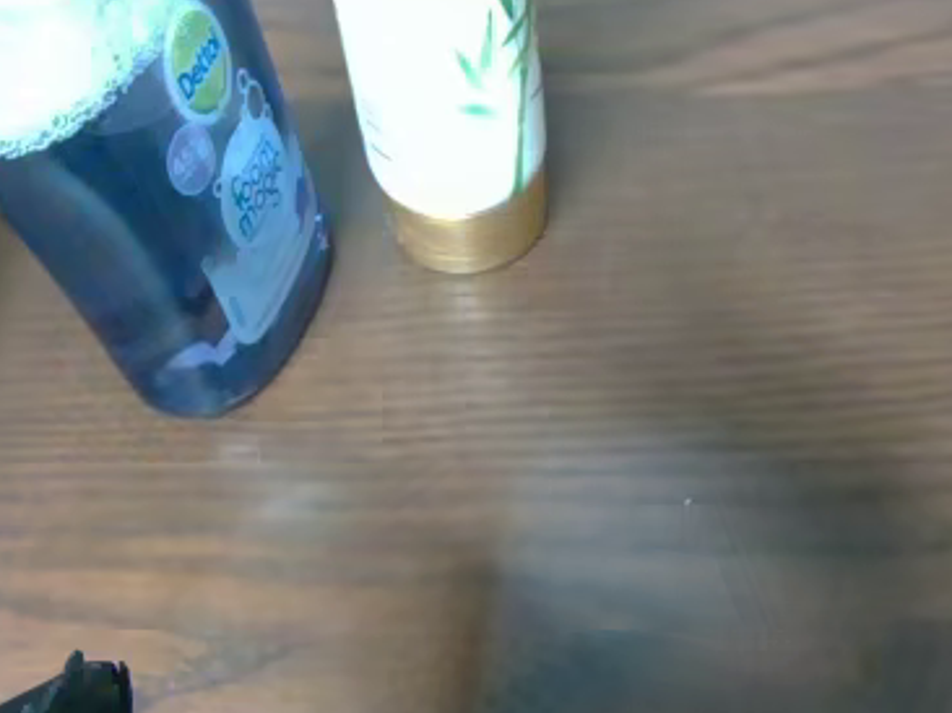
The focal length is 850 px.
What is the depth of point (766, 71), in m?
0.281
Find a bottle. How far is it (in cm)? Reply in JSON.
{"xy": [435, 19], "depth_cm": 17.7}
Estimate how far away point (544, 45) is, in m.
0.294
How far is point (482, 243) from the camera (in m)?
0.232
